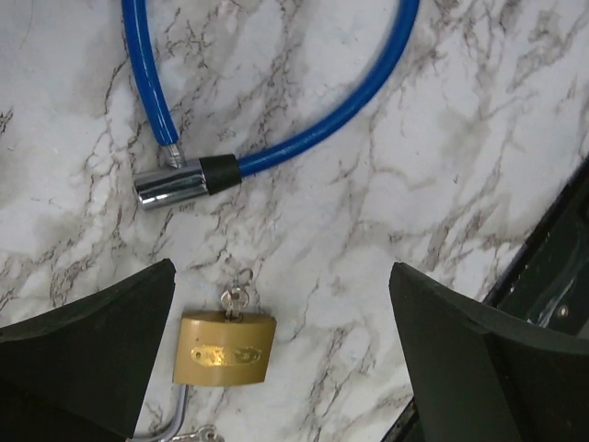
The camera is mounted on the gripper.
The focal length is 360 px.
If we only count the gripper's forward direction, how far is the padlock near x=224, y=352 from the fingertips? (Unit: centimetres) 1.1 cm.
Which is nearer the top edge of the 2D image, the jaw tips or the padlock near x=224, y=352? The jaw tips.
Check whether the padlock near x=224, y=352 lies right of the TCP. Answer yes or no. No.
